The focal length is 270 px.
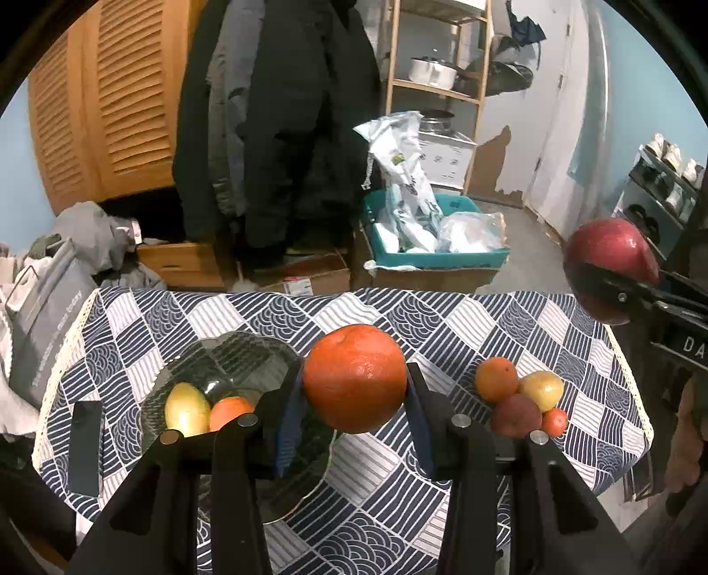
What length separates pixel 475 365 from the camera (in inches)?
14.90

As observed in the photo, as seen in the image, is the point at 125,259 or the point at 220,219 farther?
the point at 125,259

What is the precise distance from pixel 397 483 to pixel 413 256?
44.4 centimetres

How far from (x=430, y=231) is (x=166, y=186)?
2.389 ft

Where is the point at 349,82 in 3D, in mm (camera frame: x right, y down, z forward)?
(-5, -473, 458)

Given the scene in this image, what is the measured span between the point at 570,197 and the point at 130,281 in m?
2.319

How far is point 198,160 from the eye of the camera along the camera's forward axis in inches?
18.86

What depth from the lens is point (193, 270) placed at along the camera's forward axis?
797 mm

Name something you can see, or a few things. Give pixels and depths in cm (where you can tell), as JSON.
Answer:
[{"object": "yellow fruit", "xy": [187, 409], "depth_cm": 25.0}, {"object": "blue patterned tablecloth", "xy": [376, 478], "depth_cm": 24.6}, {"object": "small orange fruit", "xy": [230, 412]}, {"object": "teal bin", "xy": [436, 239], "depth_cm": 63.9}, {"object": "dark glass bowl", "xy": [239, 358]}, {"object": "grey bag", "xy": [44, 319]}]

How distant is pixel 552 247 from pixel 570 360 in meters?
1.394

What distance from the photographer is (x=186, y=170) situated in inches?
19.36

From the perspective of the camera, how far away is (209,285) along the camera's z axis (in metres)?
0.858

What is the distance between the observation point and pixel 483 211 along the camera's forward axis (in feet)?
5.100

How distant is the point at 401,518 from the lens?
0.212 meters

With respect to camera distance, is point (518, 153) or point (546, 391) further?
point (518, 153)

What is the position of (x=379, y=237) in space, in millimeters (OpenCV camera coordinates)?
(59, -134, 582)

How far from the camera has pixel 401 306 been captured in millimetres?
421

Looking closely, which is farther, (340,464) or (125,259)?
(125,259)
